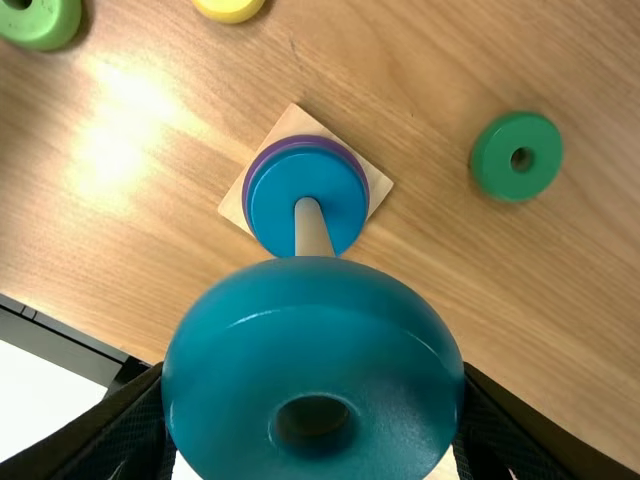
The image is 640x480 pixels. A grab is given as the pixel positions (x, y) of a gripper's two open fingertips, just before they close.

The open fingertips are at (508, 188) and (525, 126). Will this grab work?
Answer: No

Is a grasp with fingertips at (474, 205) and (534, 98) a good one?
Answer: Yes

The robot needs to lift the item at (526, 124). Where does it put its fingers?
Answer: [[492, 212], [529, 95]]

